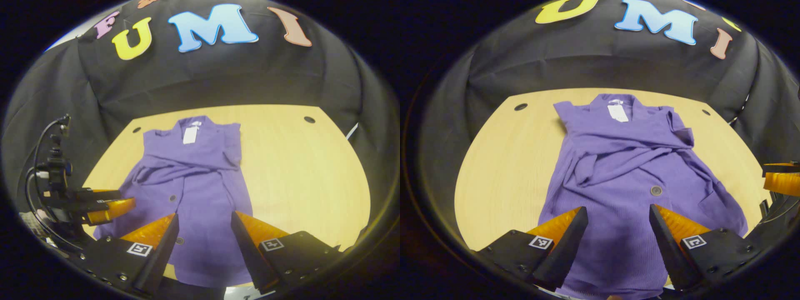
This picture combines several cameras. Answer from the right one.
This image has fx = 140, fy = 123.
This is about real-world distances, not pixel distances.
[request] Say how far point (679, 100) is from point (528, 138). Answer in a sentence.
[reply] The distance of point (679, 100) from point (528, 138) is about 73.0 cm.
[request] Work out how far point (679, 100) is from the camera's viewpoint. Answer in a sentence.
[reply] Along the camera's viewing axis, point (679, 100) is 58.9 cm out.
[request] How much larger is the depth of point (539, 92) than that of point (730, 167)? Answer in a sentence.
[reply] The distance from the camera to point (539, 92) minus the distance to point (730, 167) comes out to 31.6 cm.
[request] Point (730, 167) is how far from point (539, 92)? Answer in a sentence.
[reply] The actual distance between point (539, 92) and point (730, 167) is close to 89.2 cm.
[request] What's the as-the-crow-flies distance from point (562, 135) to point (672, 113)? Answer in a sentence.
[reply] A straight line from point (562, 135) to point (672, 113) would be 33.2 cm long.
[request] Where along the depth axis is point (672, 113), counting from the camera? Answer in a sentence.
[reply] Relative to the camera, point (672, 113) sits at a depth of 34.9 cm.
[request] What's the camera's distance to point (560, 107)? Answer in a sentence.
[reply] The distance between the lens and point (560, 107) is 33.4 cm.
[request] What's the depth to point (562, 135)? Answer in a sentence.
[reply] The scene depth at point (562, 135) is 34.4 cm.
